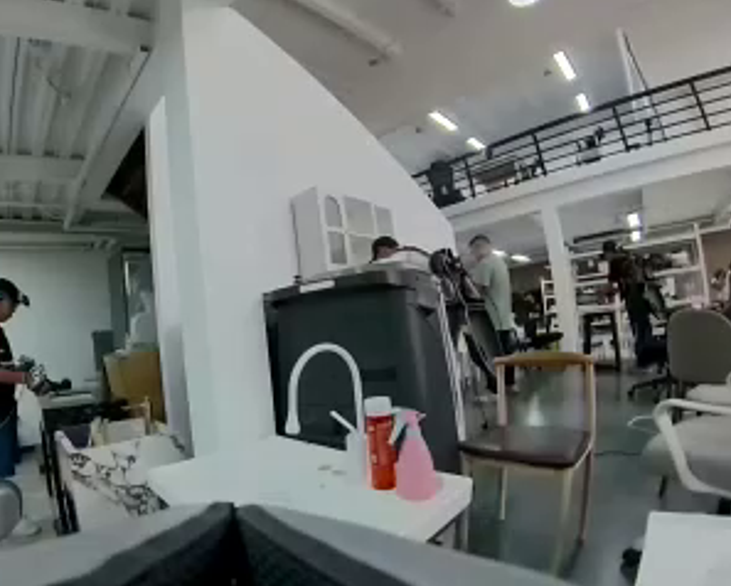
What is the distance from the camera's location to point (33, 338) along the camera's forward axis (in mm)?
2878

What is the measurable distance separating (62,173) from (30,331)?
1838mm

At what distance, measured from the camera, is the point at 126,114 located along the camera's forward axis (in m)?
1.895

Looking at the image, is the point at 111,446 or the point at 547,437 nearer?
the point at 111,446

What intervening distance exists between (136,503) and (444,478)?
1.047 m

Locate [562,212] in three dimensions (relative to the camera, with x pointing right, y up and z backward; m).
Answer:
(3.010, 1.197, -5.787)

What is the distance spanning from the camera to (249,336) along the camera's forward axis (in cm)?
124.8

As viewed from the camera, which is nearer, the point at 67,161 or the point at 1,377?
the point at 1,377

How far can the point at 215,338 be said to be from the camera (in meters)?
1.128

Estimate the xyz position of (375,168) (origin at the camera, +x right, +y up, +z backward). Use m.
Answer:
(0.130, 1.205, -3.700)

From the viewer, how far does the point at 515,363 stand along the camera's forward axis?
1.512 metres

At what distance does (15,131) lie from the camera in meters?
1.880

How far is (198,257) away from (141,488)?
0.882m

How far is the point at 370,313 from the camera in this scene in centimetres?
120.9

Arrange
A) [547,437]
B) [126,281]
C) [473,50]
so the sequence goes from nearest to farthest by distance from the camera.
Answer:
1. [547,437]
2. [126,281]
3. [473,50]

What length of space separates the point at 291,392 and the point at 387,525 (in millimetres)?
326

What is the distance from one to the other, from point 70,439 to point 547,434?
1.887 meters

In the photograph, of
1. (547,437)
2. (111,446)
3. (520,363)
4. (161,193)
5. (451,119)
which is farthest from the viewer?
(451,119)

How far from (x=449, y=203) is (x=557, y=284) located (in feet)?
7.138

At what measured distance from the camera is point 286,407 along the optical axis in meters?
1.350

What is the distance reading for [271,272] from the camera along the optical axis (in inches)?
96.69

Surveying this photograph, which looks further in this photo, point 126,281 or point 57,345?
point 57,345

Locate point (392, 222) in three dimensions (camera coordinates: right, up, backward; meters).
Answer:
(0.251, 0.622, -3.448)
